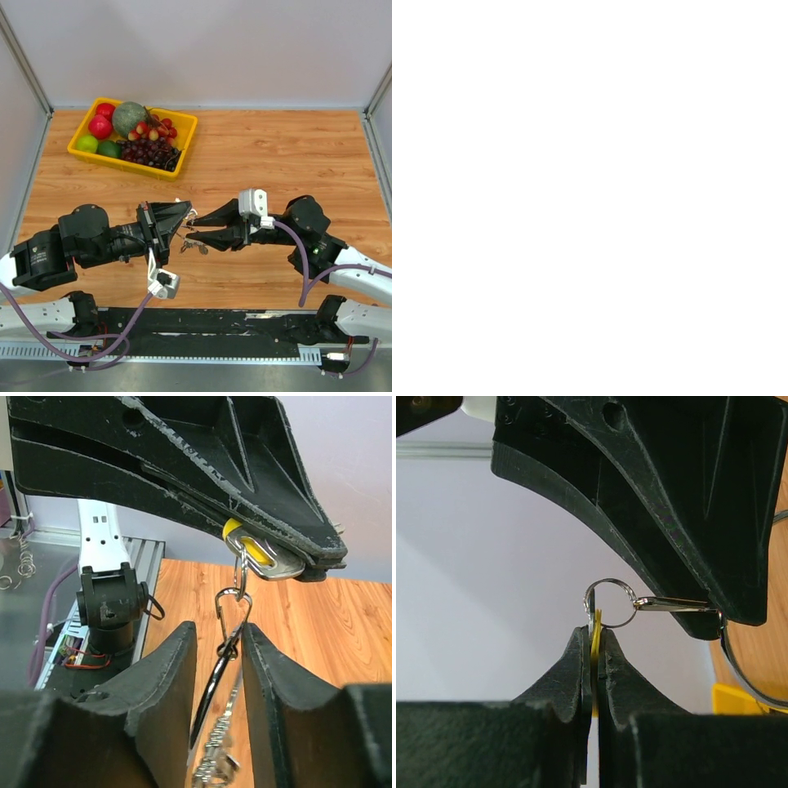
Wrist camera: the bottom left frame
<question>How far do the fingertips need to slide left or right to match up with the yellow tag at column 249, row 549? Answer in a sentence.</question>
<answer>To line the gripper up with the yellow tag at column 249, row 549, it needs to move 1.5 cm right.</answer>
